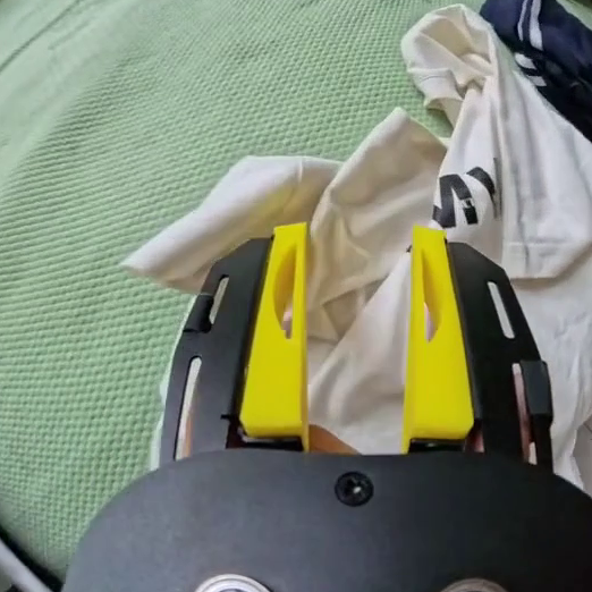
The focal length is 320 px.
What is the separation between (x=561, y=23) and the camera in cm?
21.9

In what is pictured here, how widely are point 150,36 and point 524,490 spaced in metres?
0.411

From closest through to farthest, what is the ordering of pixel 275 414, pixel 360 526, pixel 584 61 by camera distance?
1. pixel 360 526
2. pixel 275 414
3. pixel 584 61

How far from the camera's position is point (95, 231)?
22.4 centimetres

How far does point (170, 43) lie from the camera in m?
0.247

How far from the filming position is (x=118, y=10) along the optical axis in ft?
0.816

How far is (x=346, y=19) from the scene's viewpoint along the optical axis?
255 millimetres

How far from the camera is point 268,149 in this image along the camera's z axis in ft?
0.758

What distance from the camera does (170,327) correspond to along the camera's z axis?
21.9 cm

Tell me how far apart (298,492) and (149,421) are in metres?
0.196

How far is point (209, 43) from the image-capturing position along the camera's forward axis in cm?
24.8

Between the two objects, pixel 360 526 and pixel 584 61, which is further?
pixel 584 61

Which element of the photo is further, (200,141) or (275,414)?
(200,141)

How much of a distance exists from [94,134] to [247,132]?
144 millimetres

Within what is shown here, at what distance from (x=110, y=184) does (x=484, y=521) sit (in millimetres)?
290

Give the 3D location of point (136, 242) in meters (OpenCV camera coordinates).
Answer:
(-0.120, -0.036, 0.224)

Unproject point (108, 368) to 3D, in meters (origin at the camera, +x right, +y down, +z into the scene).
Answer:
(-0.137, 0.054, 0.213)

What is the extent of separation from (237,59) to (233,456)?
0.312 meters

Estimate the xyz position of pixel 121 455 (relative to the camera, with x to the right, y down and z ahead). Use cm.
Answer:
(-13.0, 11.7, 20.5)

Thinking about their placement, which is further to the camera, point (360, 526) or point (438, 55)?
point (438, 55)

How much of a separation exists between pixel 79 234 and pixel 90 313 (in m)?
0.062

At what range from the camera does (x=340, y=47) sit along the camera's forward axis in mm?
248

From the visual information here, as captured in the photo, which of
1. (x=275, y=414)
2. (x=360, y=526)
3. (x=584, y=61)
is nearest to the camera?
(x=360, y=526)
